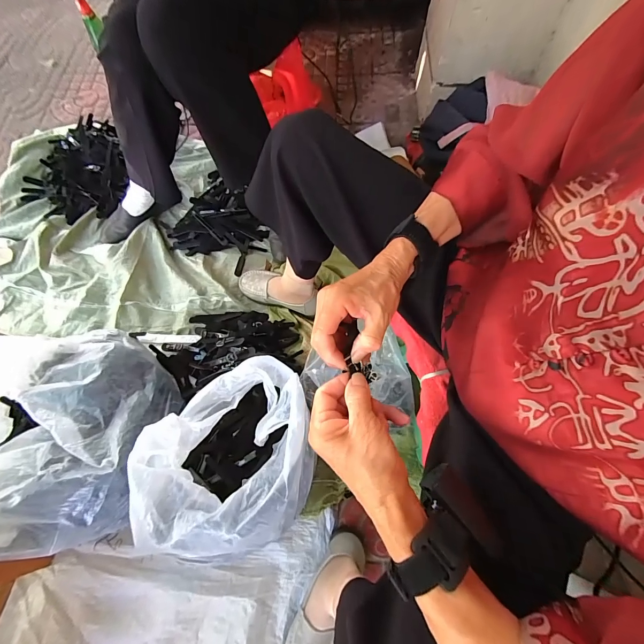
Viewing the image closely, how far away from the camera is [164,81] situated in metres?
0.518

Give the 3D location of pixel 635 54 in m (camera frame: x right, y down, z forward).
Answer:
(0.181, -0.155, 0.187)

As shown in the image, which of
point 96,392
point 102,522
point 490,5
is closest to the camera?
point 102,522

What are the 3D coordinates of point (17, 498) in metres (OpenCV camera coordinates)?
(-0.444, 0.257, 0.472)

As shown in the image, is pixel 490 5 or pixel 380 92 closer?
pixel 490 5

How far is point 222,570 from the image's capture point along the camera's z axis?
570mm

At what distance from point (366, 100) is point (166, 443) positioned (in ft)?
3.658

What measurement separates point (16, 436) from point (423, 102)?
121.8 centimetres

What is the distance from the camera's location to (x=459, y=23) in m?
0.726

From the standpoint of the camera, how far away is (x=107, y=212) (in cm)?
90.5

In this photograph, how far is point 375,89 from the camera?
107.1cm

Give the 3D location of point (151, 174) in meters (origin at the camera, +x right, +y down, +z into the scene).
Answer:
(-0.377, -0.328, 0.715)

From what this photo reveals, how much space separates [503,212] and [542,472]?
25.9cm

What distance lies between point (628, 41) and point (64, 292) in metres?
1.014

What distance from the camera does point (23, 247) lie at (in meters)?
0.848

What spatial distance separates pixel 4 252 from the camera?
83.9 cm

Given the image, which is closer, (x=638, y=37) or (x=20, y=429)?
(x=638, y=37)

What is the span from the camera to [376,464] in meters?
0.243

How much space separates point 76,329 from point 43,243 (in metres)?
0.271

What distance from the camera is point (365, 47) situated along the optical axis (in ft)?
3.761

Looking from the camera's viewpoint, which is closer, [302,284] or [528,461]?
[528,461]

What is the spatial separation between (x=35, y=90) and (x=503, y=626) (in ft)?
5.513

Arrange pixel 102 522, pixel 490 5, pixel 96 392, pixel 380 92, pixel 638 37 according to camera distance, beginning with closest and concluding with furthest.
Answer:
pixel 638 37 < pixel 102 522 < pixel 96 392 < pixel 490 5 < pixel 380 92
